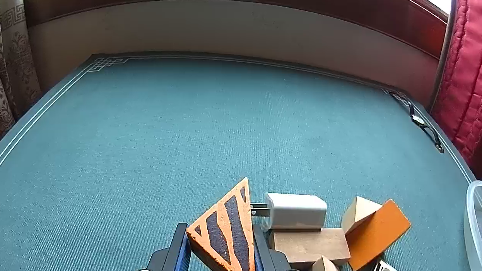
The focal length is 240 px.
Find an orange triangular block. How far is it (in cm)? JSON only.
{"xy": [226, 243], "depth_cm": 9.9}
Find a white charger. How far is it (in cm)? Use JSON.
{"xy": [296, 210], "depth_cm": 15.9}
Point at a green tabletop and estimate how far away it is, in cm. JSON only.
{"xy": [139, 146], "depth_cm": 24.2}
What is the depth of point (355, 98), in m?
0.362
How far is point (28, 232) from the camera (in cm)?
15.7
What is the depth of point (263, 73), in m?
0.392
